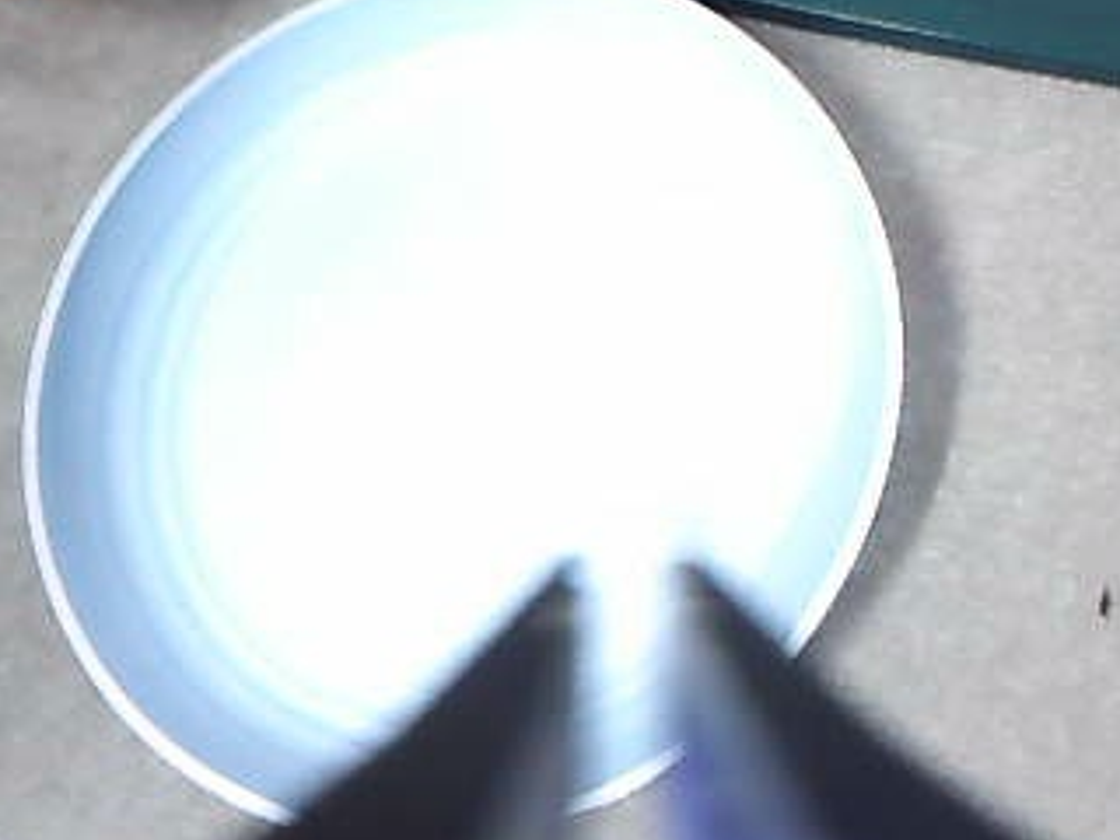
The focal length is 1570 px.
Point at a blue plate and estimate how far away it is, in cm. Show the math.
Pixel: (467, 365)
Edge pixels: (27, 396), (906, 376)
Apparent size = sqrt((906 - 27)^2 + (396 - 376)^2) = 879 px
Real size: about 19.6 cm
Distance from the camera = focal length * real size / apparent size = 1570 * 19.6 / 879 = 35.0 cm
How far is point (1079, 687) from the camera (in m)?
0.317
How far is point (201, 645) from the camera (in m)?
0.361
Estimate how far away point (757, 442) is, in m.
0.347
